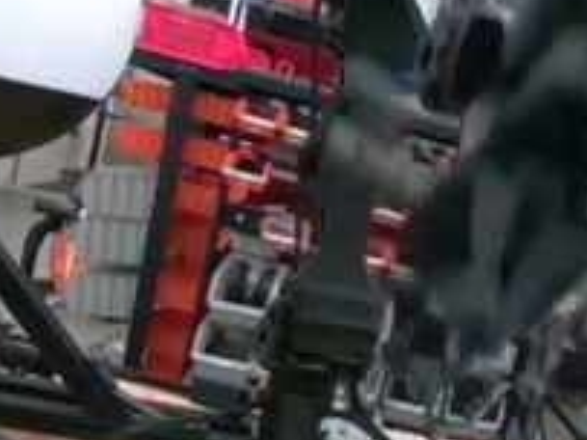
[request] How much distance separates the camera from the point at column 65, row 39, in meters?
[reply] 0.55 meters
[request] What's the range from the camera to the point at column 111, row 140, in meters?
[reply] 3.21 meters
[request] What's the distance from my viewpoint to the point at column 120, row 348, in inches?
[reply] 115 inches
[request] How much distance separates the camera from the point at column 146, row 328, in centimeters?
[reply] 279 centimeters
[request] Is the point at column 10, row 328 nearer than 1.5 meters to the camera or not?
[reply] Yes
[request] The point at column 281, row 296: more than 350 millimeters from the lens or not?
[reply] Yes
